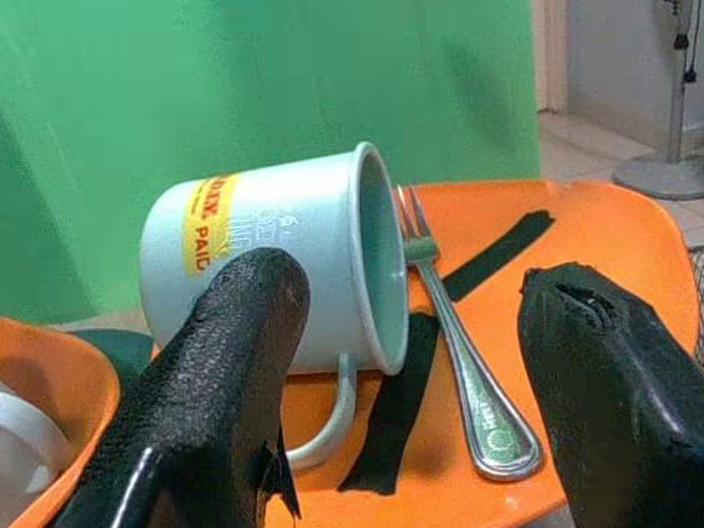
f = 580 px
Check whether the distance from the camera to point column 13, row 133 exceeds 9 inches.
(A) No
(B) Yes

B

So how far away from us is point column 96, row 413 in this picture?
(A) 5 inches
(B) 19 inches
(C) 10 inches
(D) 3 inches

C

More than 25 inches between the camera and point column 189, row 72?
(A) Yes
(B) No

B

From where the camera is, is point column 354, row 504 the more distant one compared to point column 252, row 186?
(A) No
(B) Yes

A

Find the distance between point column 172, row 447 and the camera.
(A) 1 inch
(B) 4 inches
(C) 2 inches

C

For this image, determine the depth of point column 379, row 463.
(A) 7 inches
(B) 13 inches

A

